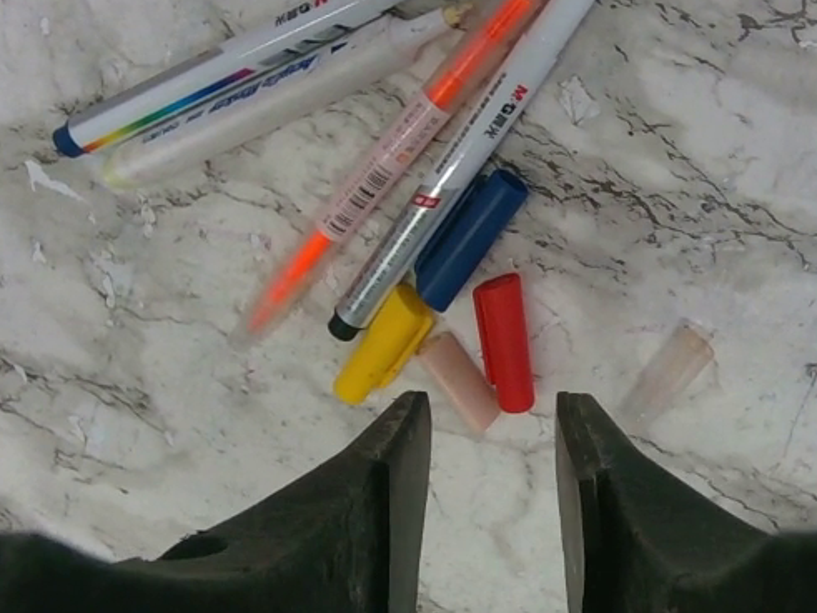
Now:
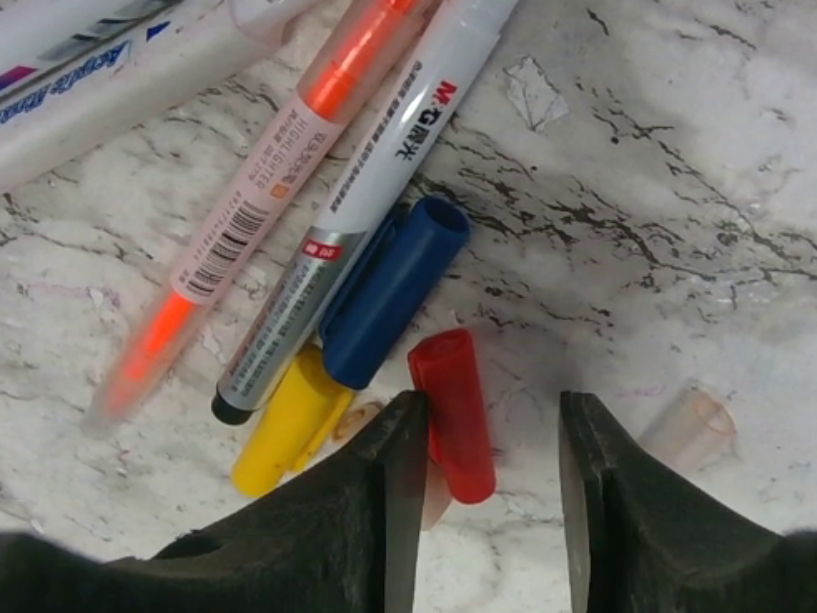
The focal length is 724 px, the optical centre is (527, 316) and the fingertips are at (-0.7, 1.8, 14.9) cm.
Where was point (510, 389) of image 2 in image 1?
[548, 323]
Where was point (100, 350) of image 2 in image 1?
[249, 284]
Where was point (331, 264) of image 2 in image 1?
[431, 212]
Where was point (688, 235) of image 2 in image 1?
[680, 204]
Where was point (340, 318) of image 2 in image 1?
[429, 259]
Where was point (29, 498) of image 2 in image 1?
[168, 411]
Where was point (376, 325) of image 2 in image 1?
[455, 265]
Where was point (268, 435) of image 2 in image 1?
[367, 350]
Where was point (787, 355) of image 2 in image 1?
[754, 301]
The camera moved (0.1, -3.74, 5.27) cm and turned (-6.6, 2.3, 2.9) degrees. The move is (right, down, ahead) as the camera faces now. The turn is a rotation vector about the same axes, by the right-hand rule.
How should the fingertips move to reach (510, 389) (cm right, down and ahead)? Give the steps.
In image 1: (548, 323)
Lens distortion: small
With the camera's turn undone = (548, 323) rotated by (6.6, -2.3, -2.9) degrees = (517, 239)
Parallax in y = 239 - 389 = -150 px
Pixels from centre = 239 - 316 = -77 px
Depth = (focal length × move down - pixels from centre × move ahead) / parallax = (724 × (-3.74) - (-77) × 5.27) / (-150) = (-2707.76 - (-405.79)) / (-150) = -2301.97 / (-150) = 15.3 cm
Right of the camera = (x - centre x) × depth / focal length = (510 - 527) × 15.3 / 724 = -0.4 cm
Down from the camera = (y - centre y) × depth / focal length = (389 - 316) × 15.3 / 724 = 1.5 cm
Offset = (right, down, depth) - fingertips = (-0.4, 1.5, 15.3) - (-0.7, 1.8, 14.9) = (0.3, -0.3, 0.4) cm
Between the fingers? yes
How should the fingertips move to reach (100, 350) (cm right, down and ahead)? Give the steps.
In image 1: (249, 284)
Lens distortion: small
With the camera's turn undone = (249, 284) rotated by (6.6, -2.3, -2.9) degrees = (208, 214)
Parallax in y = 214 - 350 = -136 px
Pixels from centre = 214 - 316 = -102 px
Depth = (focal length × move down - pixels from centre × move ahead) / parallax = (724 × (-3.74) - (-102) × 5.27) / (-136) = (-2707.76 - (-537.54)) / (-136) = -2170.22 / (-136) = 16.0 cm
Right of the camera = (x - centre x) × depth / focal length = (100 - 527) × 16.0 / 724 = -9.4 cm
Down from the camera = (y - centre y) × depth / focal length = (350 - 316) × 16.0 / 724 = 0.8 cm
Offset = (right, down, depth) - fingertips = (-9.4, 0.8, 16.0) - (-0.7, 1.8, 14.9) = (-8.7, -1.0, 1.1) cm
Between the fingers? no
